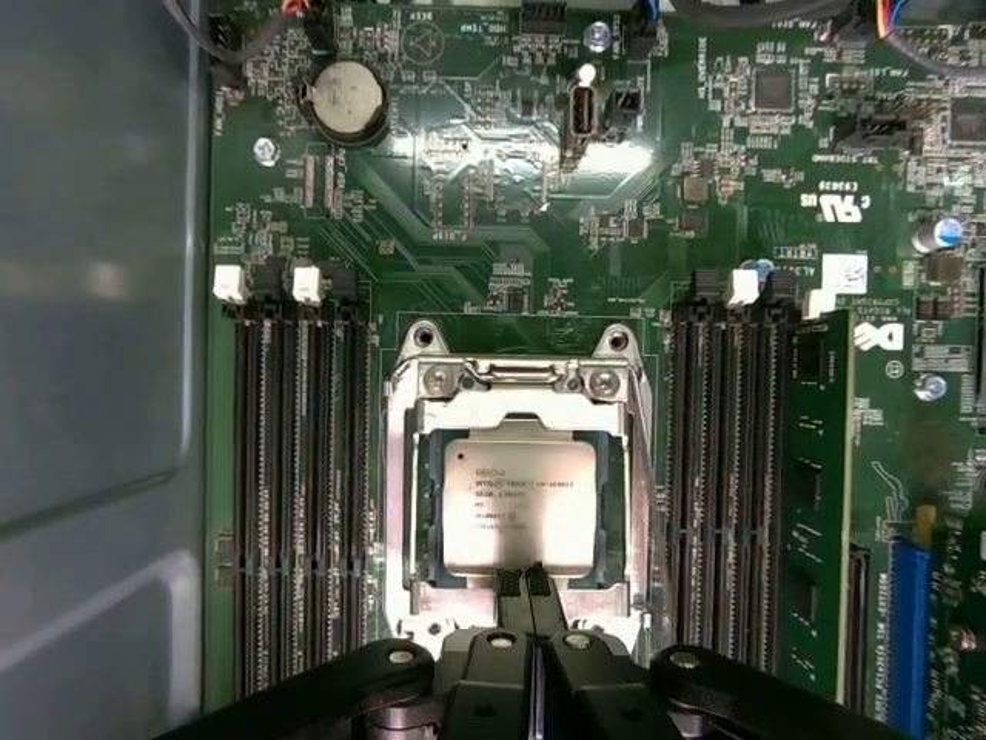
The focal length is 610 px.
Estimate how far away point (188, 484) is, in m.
0.168
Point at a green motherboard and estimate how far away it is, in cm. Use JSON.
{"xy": [789, 153], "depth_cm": 17.6}
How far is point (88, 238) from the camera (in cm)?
12.5
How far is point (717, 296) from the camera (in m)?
0.160
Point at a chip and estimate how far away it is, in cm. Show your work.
Position in the image: (772, 84)
Edges: (773, 70), (773, 110)
Span in the image = 110 − 70 = 40 px
Actual span ≈ 1.2 cm
Distance = focal length × actual span ÷ span in the image = 610 × 1.2 ÷ 40 = 18.3 cm
